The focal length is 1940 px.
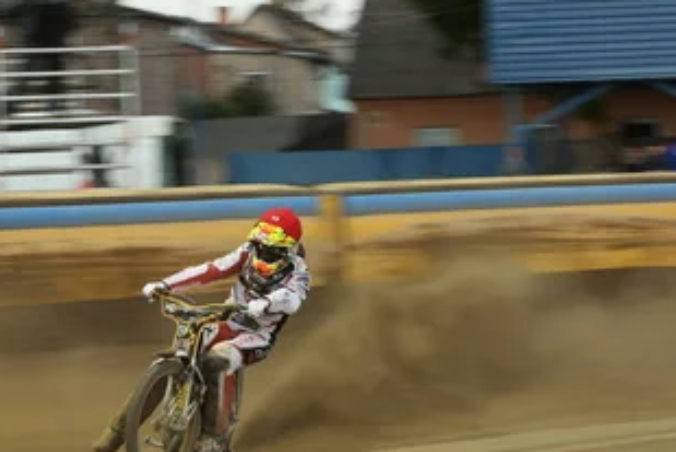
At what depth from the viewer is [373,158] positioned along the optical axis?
3610 cm

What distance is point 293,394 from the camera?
41.9ft

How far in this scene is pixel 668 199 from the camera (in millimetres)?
16401

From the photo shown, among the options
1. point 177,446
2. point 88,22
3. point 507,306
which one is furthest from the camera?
point 88,22

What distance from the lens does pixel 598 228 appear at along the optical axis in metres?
16.1

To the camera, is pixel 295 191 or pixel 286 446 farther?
pixel 295 191

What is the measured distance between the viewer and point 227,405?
1096 centimetres

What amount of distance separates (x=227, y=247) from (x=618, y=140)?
14.9 metres

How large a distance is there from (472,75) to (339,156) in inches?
914

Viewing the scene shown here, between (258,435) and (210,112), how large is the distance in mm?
56544

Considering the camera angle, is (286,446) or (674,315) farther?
(674,315)

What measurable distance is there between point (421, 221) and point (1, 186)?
724 centimetres

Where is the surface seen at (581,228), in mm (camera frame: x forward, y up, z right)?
(15984, -20, 1986)

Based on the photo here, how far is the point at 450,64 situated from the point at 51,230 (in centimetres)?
4513

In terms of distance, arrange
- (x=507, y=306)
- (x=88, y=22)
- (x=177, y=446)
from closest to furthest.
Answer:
(x=177, y=446) < (x=507, y=306) < (x=88, y=22)

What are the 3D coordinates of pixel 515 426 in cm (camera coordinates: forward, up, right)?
(1288, -133, 118)

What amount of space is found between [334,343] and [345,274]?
1.35 m

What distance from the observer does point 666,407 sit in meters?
13.8

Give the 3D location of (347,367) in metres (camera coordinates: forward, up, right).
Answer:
(13.34, -0.98, 0.07)

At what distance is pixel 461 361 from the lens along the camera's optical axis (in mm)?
13988

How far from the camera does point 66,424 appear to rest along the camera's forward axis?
12.8 meters

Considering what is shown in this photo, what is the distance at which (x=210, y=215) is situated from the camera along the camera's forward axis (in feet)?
48.2
